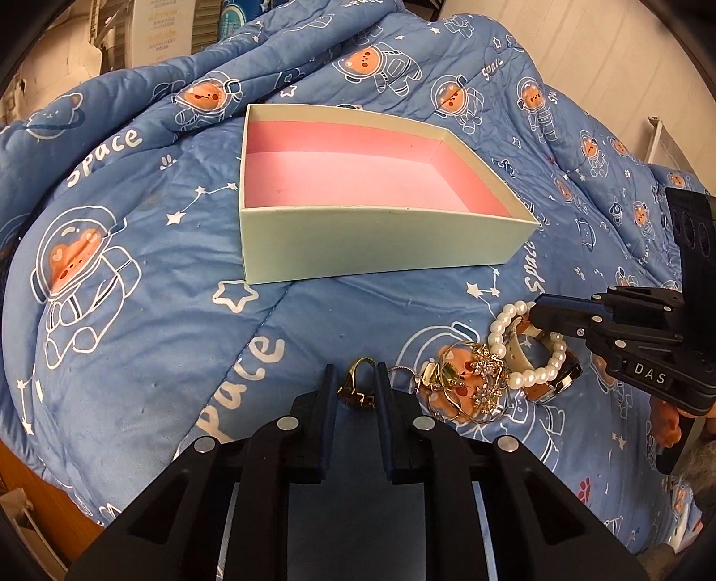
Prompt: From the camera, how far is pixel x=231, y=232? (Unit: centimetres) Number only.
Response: 14.7

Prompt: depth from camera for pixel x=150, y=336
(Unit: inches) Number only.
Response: 3.9

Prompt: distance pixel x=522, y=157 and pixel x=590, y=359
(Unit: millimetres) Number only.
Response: 371

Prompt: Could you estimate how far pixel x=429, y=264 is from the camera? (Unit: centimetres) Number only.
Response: 16.9

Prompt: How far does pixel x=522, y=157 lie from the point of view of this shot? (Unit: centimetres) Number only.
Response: 37.1

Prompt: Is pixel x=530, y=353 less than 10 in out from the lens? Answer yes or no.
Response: yes

